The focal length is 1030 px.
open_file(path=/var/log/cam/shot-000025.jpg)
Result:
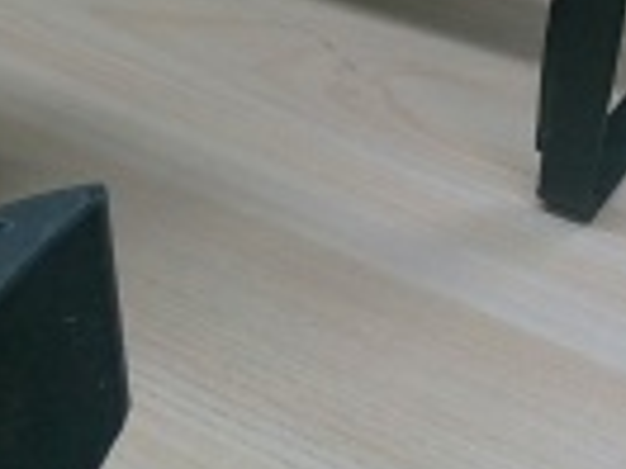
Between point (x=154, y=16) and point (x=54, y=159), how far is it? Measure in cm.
10.0 centimeters
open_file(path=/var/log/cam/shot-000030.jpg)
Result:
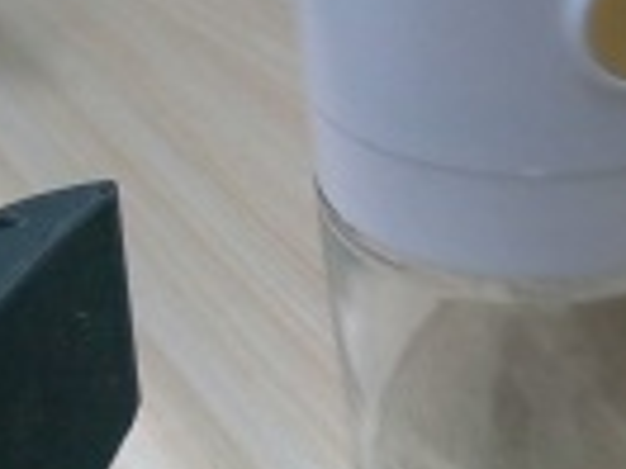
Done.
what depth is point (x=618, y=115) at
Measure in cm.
15.0 centimeters
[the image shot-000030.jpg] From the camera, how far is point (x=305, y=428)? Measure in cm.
27.5 centimeters
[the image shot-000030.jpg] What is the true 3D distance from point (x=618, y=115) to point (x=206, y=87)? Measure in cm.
29.9 centimeters
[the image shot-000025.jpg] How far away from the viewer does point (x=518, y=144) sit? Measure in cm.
32.7 centimeters
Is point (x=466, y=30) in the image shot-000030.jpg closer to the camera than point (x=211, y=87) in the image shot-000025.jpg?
Yes
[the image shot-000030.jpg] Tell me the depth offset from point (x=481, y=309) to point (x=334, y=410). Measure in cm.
10.7 centimeters
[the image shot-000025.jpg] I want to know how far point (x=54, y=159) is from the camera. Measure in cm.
31.9 centimeters
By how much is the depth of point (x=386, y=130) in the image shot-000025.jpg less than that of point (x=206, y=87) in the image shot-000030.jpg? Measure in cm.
9.9 centimeters
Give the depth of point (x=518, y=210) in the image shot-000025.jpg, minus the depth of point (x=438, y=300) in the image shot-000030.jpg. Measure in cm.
12.0 centimeters
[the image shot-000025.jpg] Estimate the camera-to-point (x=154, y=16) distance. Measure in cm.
39.8 centimeters
